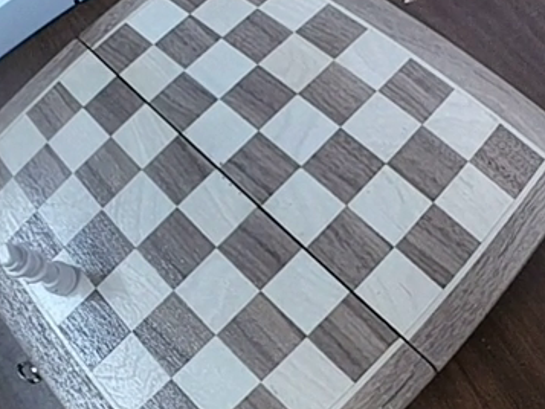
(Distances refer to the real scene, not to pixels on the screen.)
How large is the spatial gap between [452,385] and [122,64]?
25.6 centimetres

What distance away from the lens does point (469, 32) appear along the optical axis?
11.87 inches

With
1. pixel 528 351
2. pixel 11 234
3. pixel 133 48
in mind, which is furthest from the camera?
pixel 133 48

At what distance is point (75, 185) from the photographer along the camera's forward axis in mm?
273

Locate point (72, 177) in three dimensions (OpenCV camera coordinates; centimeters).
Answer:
(-11.1, -1.5, 27.5)

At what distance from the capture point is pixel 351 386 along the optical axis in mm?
219

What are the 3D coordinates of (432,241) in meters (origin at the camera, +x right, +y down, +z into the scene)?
(0.075, 0.018, 0.236)

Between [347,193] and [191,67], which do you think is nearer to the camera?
[347,193]

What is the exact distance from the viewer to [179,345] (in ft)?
0.776

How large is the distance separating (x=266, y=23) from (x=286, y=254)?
5.45 inches

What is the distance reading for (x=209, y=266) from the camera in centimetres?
24.7

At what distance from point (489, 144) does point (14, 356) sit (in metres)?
0.289

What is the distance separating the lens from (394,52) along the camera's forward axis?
274mm

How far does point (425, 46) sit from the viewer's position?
27.4cm

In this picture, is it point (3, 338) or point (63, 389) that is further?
point (3, 338)

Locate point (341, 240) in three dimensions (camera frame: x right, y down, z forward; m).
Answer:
(0.032, 0.017, 0.242)

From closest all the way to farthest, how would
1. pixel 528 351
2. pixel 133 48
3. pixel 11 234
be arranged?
pixel 528 351
pixel 11 234
pixel 133 48

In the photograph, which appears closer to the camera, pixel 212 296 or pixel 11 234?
pixel 212 296

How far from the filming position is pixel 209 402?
0.739 ft

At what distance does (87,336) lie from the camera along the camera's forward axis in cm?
24.4

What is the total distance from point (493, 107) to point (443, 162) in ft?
0.147

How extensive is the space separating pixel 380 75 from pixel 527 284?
136mm

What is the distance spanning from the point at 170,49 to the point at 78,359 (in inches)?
7.17
